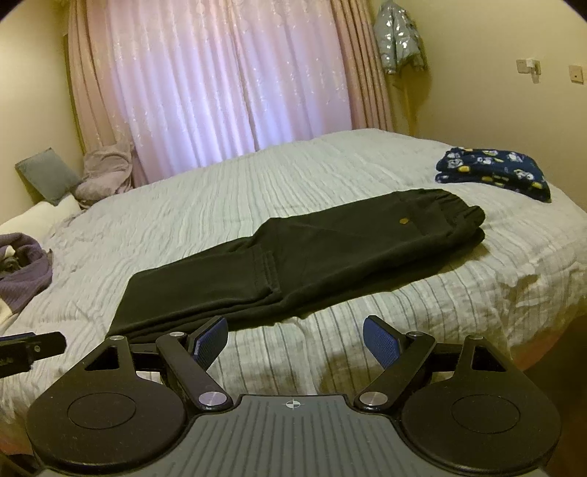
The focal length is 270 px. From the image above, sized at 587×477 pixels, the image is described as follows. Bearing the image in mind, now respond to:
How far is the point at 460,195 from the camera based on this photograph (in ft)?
1.650

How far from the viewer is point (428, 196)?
15.53 inches

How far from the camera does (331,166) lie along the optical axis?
0.906 meters

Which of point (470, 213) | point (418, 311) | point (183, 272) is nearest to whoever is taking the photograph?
point (418, 311)

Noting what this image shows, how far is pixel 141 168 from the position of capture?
1.815 meters

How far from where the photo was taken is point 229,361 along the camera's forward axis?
26.1 centimetres

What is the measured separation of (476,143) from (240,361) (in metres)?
2.034

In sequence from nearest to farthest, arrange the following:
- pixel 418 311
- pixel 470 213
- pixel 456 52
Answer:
pixel 418 311
pixel 470 213
pixel 456 52

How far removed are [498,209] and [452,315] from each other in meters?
0.321

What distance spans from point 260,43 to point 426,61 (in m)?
1.321

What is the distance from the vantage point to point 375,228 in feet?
1.222

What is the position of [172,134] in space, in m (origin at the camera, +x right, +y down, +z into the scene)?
(-0.897, -0.925, 1.770)

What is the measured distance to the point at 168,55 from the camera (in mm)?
1480

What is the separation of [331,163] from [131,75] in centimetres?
179.4

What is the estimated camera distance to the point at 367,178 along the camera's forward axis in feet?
2.425

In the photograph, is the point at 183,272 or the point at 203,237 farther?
the point at 203,237

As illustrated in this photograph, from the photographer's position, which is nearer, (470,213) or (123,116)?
(470,213)

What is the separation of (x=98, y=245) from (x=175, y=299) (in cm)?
64.9

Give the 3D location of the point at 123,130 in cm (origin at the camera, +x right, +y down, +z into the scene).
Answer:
(-129.5, -97.8, 164.9)

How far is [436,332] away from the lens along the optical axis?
0.256 metres

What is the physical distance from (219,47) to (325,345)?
215.7 centimetres

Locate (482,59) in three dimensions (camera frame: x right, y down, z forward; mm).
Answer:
(1231, -1278, 1092)
